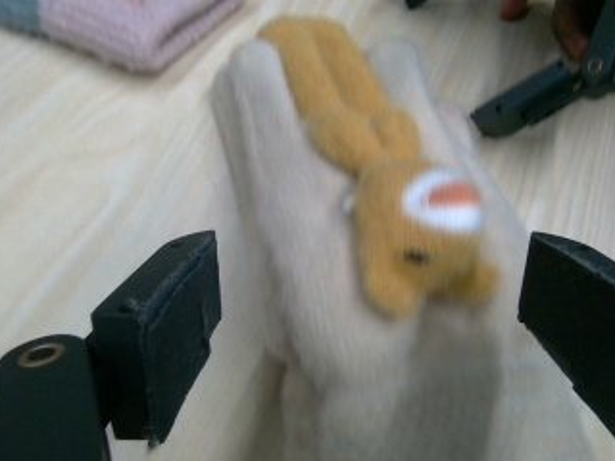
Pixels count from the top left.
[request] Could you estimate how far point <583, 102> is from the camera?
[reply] Approx. 20.9cm.
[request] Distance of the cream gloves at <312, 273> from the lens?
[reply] Approx. 12.7cm.
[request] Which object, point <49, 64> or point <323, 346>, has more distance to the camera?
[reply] Point <49, 64>.
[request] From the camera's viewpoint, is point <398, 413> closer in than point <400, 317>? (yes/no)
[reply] Yes.
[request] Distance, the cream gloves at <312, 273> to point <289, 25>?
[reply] Approx. 11.0cm.
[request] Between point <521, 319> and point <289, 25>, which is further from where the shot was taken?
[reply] Point <289, 25>.
